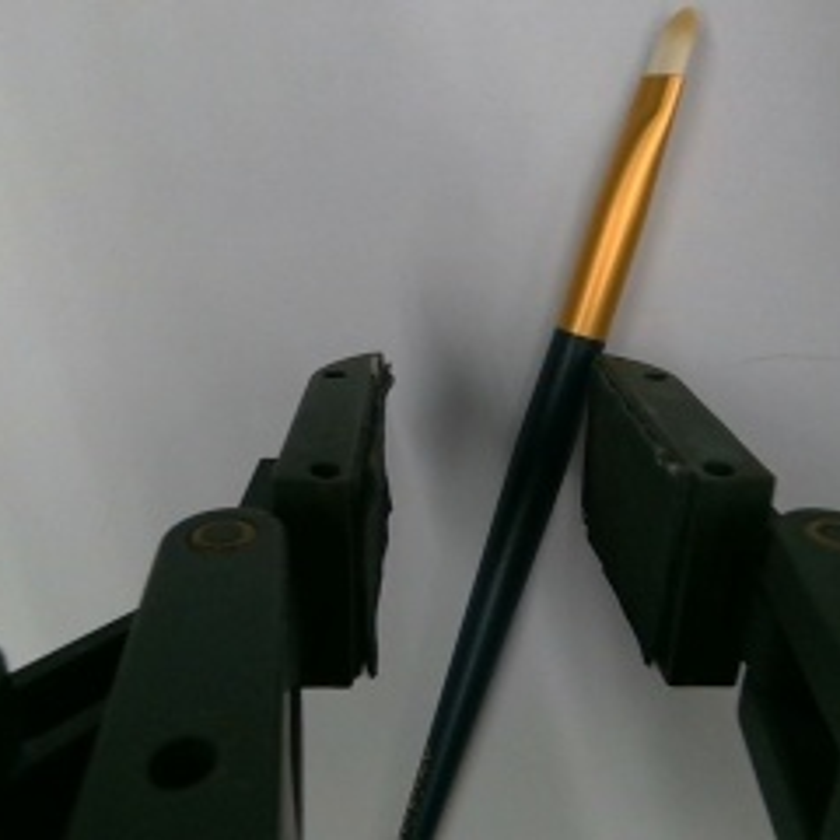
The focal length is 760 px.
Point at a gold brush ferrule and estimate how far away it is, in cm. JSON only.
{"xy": [600, 278], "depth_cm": 10.3}
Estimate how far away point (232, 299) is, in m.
0.120
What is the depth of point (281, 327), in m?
0.119
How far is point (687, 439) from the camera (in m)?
0.078
